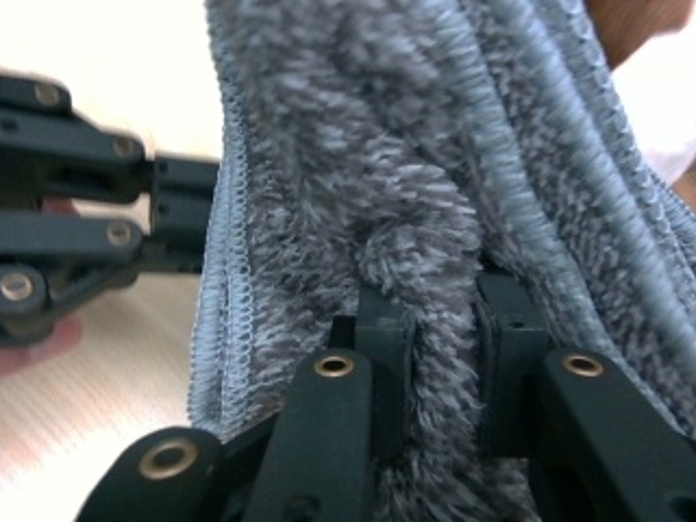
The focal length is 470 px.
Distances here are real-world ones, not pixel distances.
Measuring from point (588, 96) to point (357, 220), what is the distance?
47 mm

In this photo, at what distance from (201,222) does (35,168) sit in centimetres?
4.3

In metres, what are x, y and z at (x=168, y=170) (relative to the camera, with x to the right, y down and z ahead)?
(-0.054, -0.028, 0.149)

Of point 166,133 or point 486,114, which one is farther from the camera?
point 166,133

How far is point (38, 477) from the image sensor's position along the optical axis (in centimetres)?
16.0

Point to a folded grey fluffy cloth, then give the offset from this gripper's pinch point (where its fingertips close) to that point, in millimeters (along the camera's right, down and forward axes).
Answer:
[364,140], offset (-16, -30, -28)

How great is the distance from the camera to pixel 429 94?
0.080 meters

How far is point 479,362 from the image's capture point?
77 millimetres

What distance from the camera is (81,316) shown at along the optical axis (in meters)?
0.180

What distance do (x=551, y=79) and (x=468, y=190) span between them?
2.3 centimetres

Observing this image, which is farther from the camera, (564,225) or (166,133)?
(166,133)

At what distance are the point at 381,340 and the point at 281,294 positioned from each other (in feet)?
0.090

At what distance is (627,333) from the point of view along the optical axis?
3.35 inches

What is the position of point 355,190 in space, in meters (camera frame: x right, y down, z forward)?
(0.002, -0.013, 0.084)

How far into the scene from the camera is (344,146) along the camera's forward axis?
0.083 m

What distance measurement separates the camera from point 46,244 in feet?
0.365

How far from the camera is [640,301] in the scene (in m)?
0.082

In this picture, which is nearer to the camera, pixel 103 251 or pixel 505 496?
pixel 505 496
